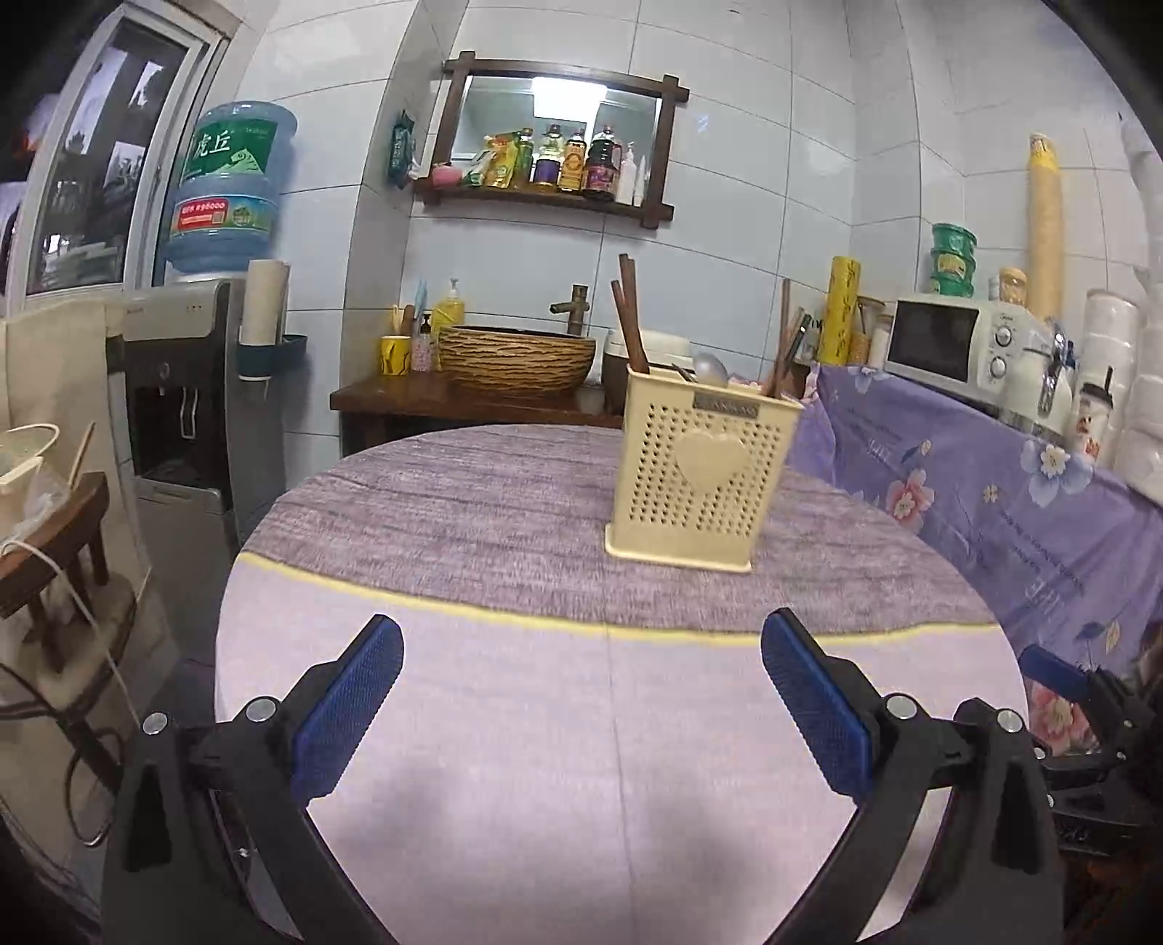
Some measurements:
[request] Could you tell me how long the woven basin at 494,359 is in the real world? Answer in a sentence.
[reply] It's about 34.5 centimeters long.
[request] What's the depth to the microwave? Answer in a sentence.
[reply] That's 74.8 centimeters.
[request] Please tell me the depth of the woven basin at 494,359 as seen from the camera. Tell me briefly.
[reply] 89.6 centimeters, roughly.
